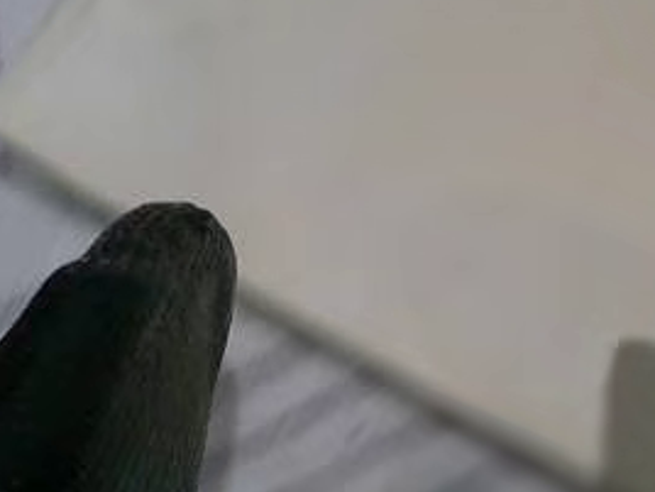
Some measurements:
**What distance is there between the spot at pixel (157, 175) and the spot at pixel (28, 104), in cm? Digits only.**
2.3

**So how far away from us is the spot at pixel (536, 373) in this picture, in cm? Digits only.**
14.5

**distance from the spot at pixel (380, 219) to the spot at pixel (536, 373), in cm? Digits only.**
3.3

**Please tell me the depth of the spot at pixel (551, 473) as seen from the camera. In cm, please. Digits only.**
14.3

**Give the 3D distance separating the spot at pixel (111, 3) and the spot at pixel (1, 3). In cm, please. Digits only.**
1.7

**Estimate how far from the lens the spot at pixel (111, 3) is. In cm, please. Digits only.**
15.8

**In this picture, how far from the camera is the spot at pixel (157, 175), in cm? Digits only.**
15.2

